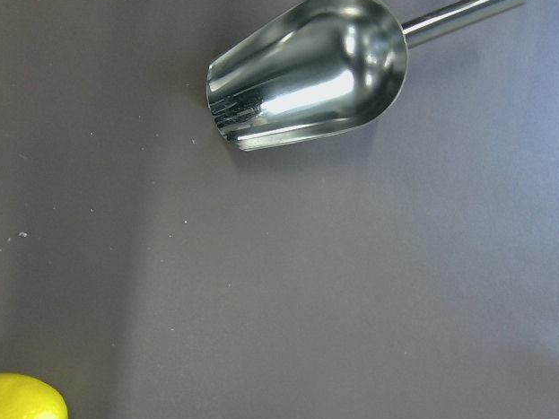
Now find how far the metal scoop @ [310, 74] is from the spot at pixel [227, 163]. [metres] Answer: 0.093 metres.
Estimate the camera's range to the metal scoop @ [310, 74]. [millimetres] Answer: 307 millimetres.
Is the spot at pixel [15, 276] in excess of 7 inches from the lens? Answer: Yep.
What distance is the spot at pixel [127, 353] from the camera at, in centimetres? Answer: 33.1 centimetres.
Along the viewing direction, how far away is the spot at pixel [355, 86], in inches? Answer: 12.2 inches.
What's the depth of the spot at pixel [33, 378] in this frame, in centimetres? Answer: 30.6 centimetres.
